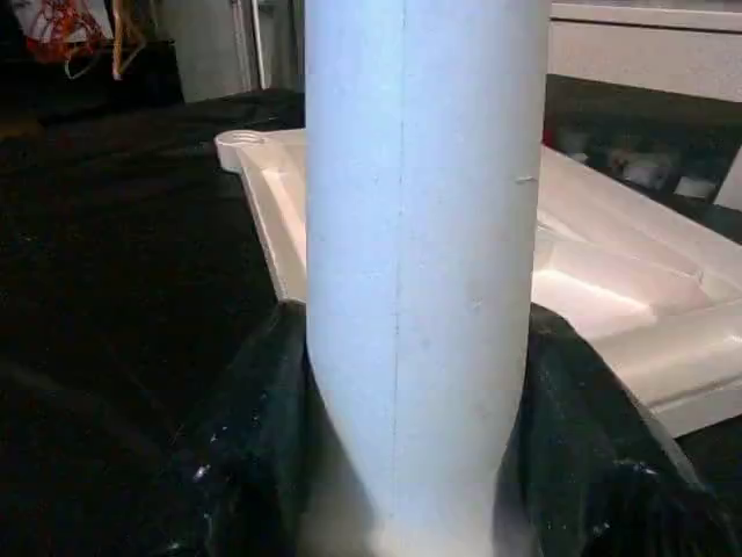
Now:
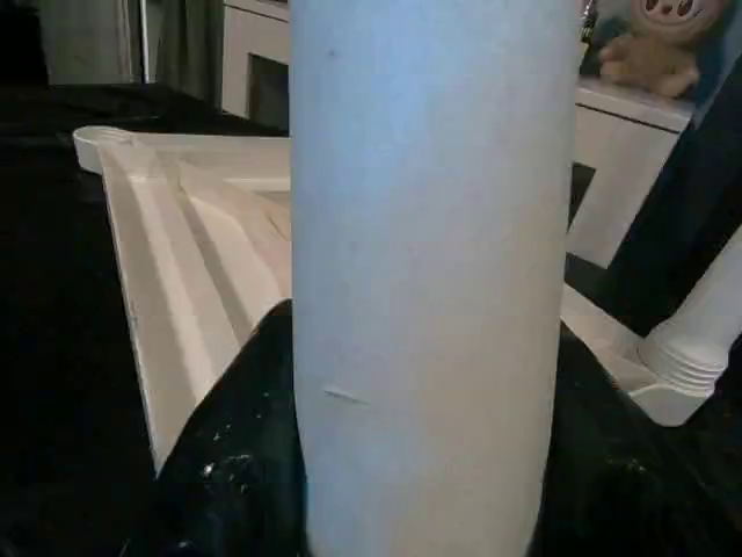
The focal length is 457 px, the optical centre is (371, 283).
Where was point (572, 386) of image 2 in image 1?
on the gripper
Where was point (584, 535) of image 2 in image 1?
on the gripper
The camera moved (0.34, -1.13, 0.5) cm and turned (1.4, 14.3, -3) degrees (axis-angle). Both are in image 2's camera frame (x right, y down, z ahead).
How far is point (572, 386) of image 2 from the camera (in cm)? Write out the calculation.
In image 1: it moves with the camera, so can't triangulate
Depth ≈ 7.3 cm
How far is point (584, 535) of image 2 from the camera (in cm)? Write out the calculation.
In image 1: it moves with the camera, so can't triangulate
Depth ≈ 6.7 cm
